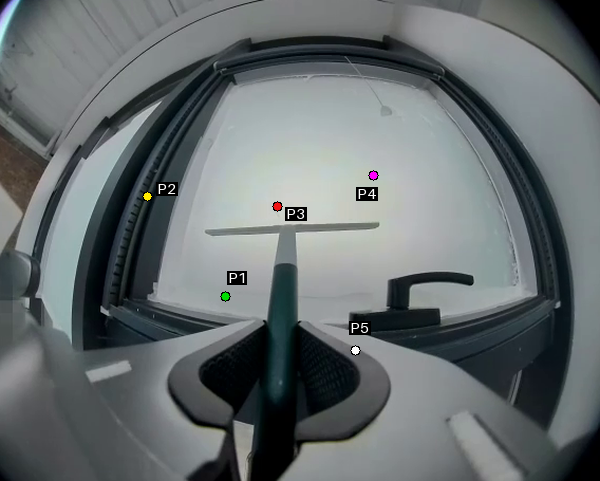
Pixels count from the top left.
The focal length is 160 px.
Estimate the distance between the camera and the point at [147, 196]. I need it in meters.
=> 0.205 m
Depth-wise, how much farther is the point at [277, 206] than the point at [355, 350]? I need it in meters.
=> 0.202 m
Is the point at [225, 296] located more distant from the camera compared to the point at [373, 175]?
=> No
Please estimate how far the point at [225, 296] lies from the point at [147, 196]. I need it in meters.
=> 0.225 m
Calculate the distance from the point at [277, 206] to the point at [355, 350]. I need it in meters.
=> 0.230 m
